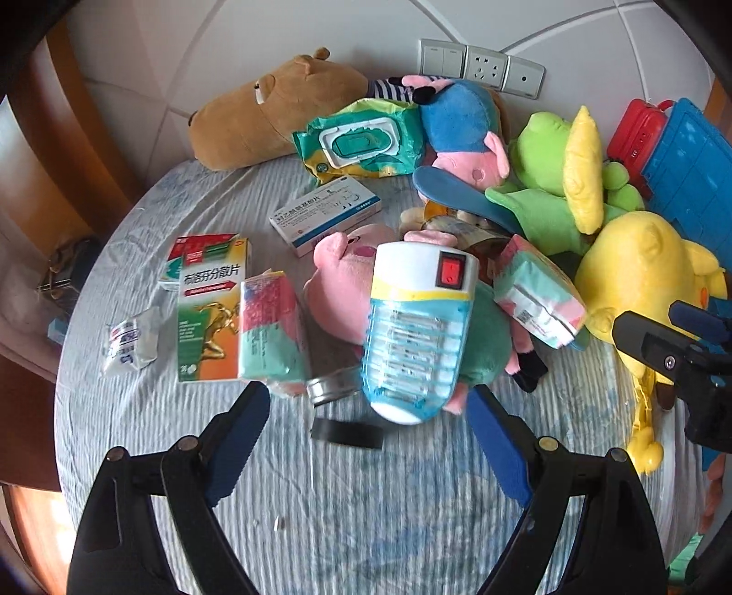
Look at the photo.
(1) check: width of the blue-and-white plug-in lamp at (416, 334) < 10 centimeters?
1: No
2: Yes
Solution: 2
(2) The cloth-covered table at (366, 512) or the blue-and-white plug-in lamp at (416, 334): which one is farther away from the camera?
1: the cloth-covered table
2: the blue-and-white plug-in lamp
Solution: 1
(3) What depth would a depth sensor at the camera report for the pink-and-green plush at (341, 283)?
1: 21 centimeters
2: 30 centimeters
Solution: 1
